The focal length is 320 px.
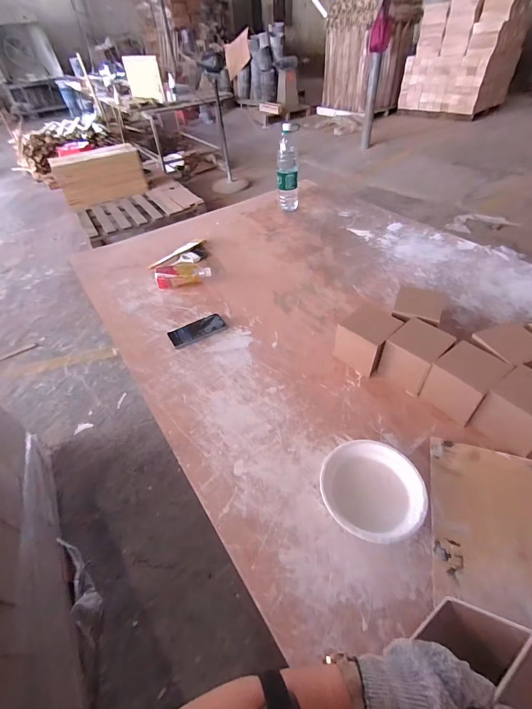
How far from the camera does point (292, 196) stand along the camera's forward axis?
4.765 ft

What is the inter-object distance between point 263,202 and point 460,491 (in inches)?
59.32

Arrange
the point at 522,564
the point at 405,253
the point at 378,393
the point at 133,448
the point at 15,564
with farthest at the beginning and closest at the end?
the point at 133,448
the point at 405,253
the point at 15,564
the point at 378,393
the point at 522,564

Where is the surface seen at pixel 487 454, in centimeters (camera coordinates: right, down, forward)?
(42.7, 19.3, 62.5)

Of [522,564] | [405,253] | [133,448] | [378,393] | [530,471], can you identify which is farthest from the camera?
[133,448]

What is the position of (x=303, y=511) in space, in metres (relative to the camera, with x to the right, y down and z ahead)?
(0.068, 0.282, 0.584)

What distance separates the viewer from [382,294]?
102.1 centimetres

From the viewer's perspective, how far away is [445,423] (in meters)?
0.691

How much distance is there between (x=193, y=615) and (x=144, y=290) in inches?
42.59

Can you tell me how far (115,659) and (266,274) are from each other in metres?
1.319

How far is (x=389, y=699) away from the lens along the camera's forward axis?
302 millimetres

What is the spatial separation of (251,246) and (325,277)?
339mm

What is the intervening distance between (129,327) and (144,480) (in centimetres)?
73.5

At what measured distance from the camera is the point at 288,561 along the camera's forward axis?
528 mm

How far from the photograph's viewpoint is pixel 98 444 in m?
1.475

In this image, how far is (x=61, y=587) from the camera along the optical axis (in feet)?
3.381

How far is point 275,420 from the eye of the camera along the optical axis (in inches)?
28.37

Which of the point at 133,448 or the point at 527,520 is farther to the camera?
the point at 133,448

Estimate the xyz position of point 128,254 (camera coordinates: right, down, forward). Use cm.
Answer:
(-54.1, -39.3, 128.0)

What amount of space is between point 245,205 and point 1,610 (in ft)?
5.518

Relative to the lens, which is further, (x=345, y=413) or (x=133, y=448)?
(x=133, y=448)

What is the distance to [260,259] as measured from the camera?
1.201 m

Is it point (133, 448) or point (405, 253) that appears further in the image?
point (133, 448)
